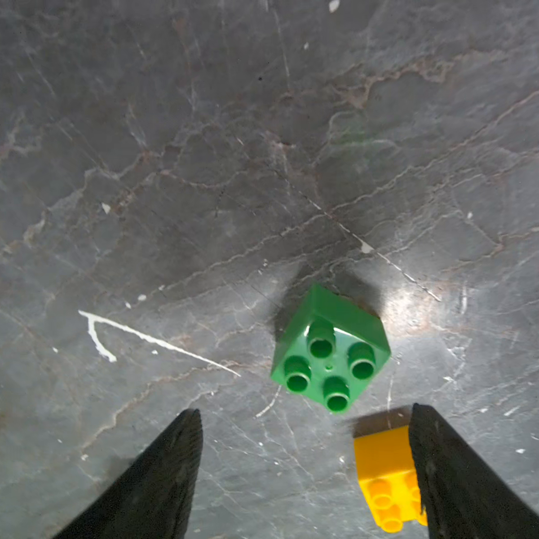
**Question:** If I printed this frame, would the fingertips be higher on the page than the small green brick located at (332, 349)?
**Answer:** no

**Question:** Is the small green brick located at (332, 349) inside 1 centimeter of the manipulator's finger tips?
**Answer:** no

